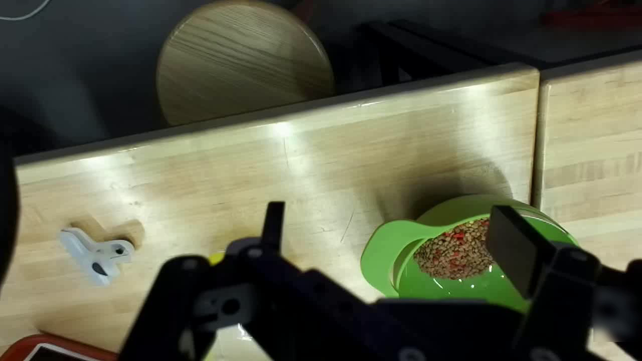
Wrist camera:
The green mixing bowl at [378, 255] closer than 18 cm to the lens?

no

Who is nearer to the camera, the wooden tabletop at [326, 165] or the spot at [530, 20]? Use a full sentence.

Out of the wooden tabletop at [326, 165] and the spot at [530, 20], closest to the camera is the wooden tabletop at [326, 165].

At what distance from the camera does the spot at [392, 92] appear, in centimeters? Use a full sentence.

The distance between the lens and the spot at [392, 92] is 38.2 cm.

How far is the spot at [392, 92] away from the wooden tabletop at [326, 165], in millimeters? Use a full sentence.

The Euclidean distance from the spot at [392, 92] to the wooden tabletop at [326, 165] measures 105 mm.

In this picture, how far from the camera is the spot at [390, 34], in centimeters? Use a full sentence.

The distance from the camera to the spot at [390, 34] is 93.8 cm.

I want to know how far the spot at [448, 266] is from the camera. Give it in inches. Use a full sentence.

The distance between the lens and the spot at [448, 266] is 17.0 in.

